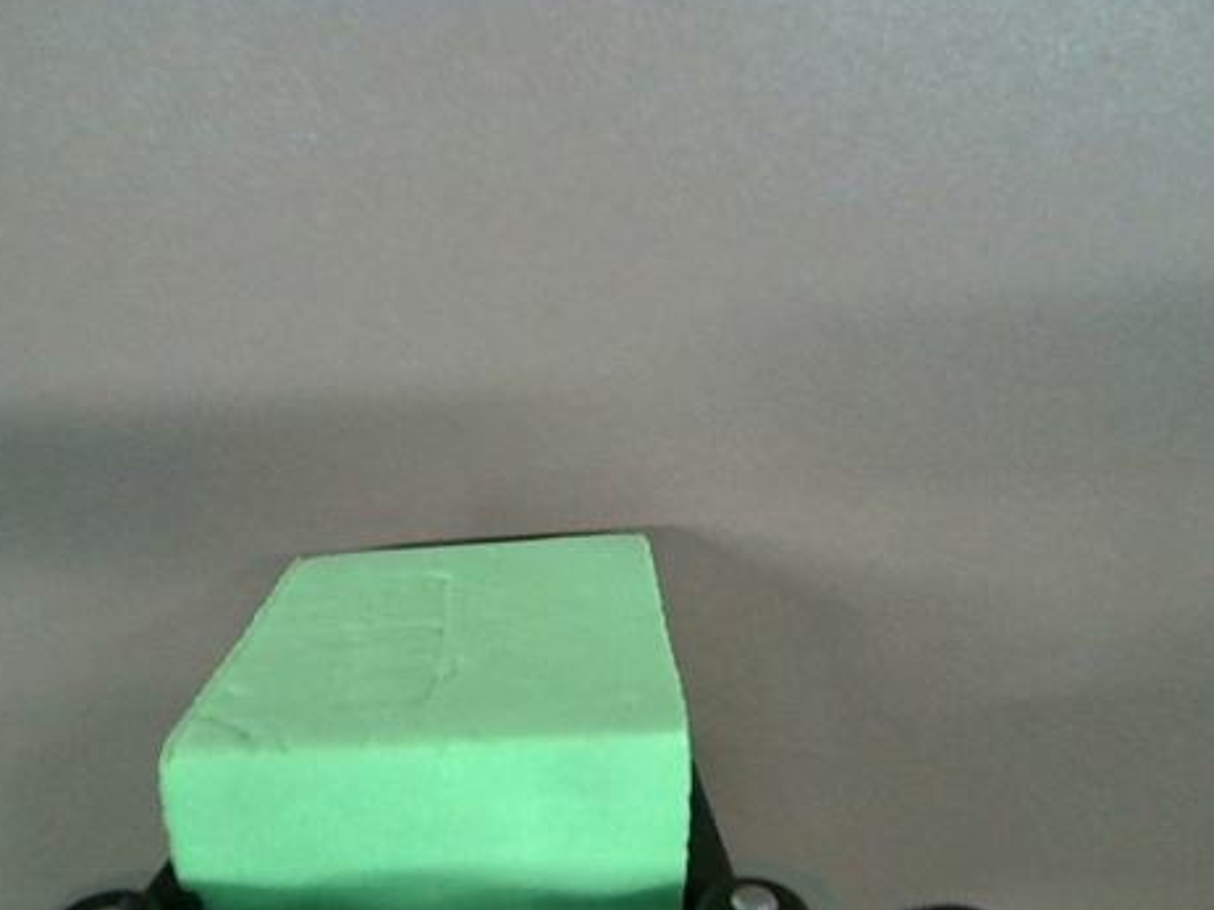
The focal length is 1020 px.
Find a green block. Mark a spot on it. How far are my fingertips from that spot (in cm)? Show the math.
Where the fingertips would meet: at (466, 801), depth: about 16.4 cm
Green block: at (426, 788), depth: about 11.9 cm
Ahead = object depth - fingertip depth = 11.9 - 16.4 = -4.5 cm
Right of the fingertips: about -0.2 cm
Down from the fingertips: about -1.8 cm
Distance = sqrt(ahead^2 + right^2 + down^2) = sqrt((-4.5)^2 + (-0.2)^2 + (-1.8)^2) = 4.9 cm
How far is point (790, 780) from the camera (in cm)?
18.5
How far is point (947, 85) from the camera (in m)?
0.155
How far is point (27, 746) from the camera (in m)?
0.198
